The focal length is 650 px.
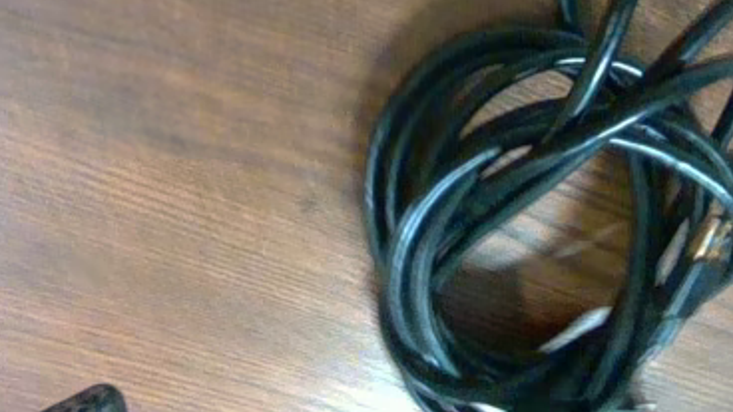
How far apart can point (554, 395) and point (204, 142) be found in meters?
0.122

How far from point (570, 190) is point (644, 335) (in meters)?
0.048

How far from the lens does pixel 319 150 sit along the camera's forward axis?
183mm

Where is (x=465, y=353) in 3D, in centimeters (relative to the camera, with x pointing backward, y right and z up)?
(-19.2, 3.0, -4.4)

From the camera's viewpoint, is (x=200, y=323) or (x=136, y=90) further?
(x=200, y=323)

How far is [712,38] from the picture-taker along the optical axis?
17.7 centimetres

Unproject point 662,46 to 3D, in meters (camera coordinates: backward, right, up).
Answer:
(-0.180, 0.087, 0.047)

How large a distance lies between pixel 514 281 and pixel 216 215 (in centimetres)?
9.1

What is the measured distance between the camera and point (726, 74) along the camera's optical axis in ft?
0.513

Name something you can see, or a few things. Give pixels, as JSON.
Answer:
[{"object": "bunched cables", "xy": [405, 247]}]

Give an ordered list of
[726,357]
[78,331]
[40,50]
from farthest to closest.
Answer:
[726,357]
[78,331]
[40,50]

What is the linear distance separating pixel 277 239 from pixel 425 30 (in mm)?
72

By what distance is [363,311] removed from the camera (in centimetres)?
19.9

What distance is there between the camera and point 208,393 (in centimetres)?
20.3

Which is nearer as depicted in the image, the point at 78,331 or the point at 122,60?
the point at 122,60

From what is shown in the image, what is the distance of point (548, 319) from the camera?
20.4 centimetres

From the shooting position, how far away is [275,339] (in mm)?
199

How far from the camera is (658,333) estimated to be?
18.1 cm
